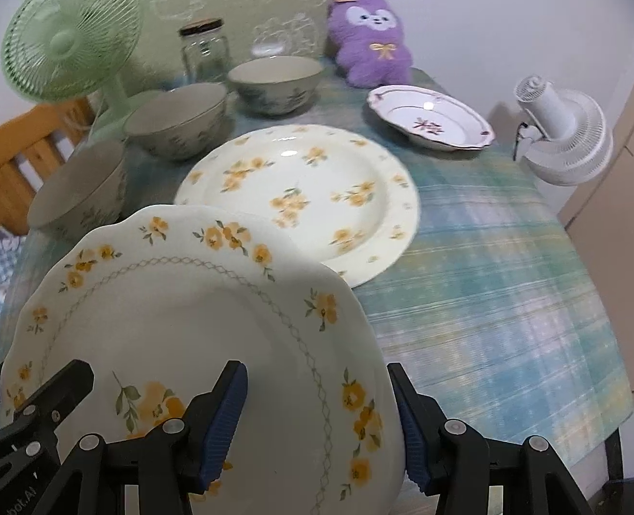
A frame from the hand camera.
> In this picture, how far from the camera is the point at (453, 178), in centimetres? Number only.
30.9
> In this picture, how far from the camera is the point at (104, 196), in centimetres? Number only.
20.9
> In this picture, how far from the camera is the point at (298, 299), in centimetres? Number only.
11.6
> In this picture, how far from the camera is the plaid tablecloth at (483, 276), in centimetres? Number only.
23.5
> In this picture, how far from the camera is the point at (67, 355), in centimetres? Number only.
11.7
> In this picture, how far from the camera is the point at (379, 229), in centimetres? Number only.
22.1
